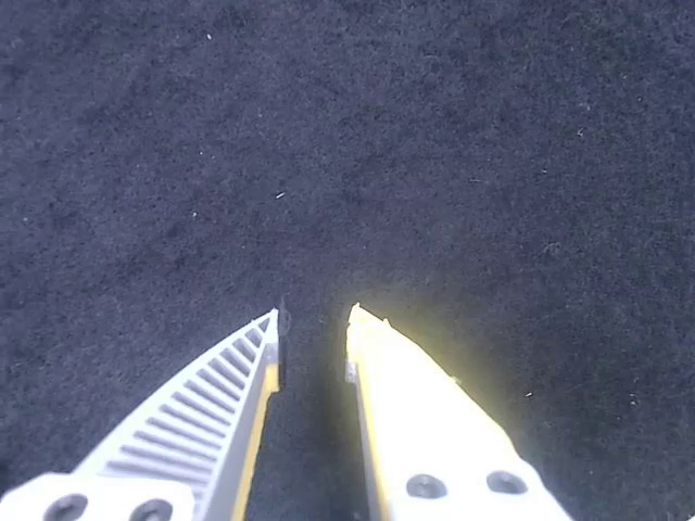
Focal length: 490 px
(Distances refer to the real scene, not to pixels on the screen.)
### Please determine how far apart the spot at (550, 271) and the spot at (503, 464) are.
0.093 m

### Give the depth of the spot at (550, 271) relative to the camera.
0.158 m

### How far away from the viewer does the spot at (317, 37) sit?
0.157 m

